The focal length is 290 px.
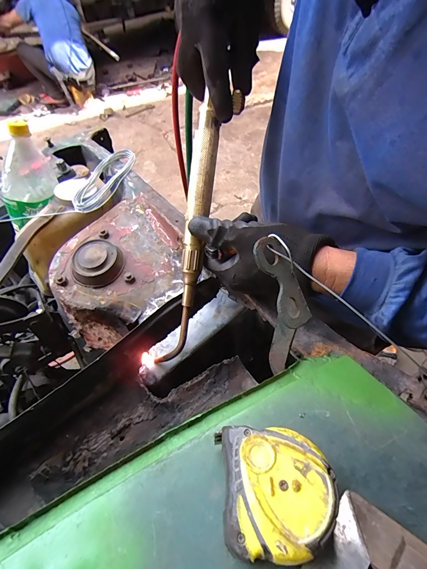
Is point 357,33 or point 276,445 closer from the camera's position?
point 276,445

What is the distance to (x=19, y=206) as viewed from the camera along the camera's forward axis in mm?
507

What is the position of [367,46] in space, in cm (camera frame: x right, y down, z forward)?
(10.4, -16.1, 19.7)

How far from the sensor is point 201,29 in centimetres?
27.2

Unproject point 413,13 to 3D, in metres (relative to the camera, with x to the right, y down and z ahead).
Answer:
(0.113, -0.153, 0.165)

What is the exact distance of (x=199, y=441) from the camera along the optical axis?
0.216 metres

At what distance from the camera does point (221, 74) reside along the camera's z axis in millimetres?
283

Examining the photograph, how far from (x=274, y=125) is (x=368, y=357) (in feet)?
0.893

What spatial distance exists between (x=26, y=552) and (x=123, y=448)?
160 millimetres

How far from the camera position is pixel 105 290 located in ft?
1.363

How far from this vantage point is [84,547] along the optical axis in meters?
0.178

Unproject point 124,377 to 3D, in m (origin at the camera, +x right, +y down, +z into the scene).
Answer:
(-0.107, 0.112, 0.351)

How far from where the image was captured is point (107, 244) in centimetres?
43.3

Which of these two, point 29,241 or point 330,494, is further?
point 29,241

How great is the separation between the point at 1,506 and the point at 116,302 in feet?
0.781

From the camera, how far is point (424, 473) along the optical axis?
0.197 meters

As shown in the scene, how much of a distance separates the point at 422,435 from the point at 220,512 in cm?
15.4

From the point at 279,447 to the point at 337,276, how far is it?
16.4 centimetres

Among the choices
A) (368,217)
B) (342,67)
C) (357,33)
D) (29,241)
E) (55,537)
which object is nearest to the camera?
(55,537)

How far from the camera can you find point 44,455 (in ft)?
0.997

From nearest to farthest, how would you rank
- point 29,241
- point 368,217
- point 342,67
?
1. point 342,67
2. point 368,217
3. point 29,241

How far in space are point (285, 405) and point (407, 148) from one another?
0.204 m

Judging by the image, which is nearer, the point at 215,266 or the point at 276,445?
the point at 276,445
